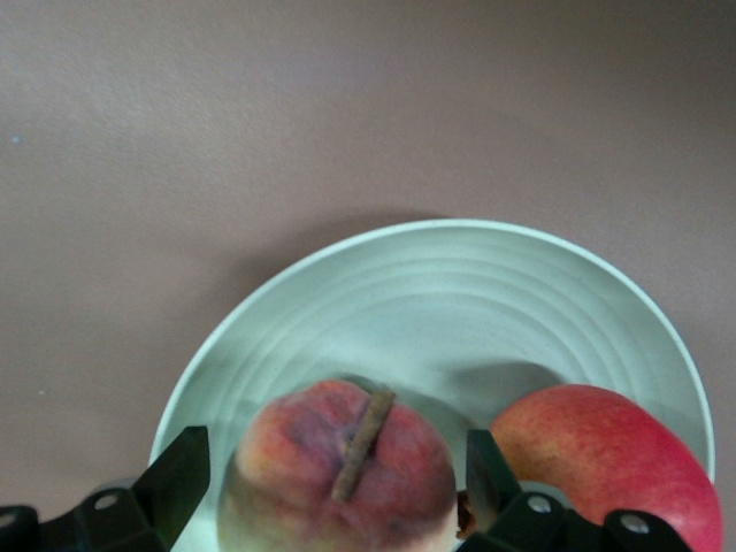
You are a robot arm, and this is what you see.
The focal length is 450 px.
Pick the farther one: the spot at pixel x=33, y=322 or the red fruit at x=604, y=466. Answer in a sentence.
The spot at pixel x=33, y=322 is farther.

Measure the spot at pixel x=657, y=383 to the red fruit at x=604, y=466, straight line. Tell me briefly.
Approximately 7.1 cm.

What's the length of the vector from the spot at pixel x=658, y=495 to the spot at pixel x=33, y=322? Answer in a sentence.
The distance is about 22.7 cm.

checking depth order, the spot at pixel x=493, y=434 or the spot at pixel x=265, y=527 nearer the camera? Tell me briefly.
The spot at pixel x=265, y=527, I think.

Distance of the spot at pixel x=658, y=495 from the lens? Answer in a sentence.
That's 12.7 cm.

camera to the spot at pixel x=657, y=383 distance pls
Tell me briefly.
Somewhere near 18.4 cm.

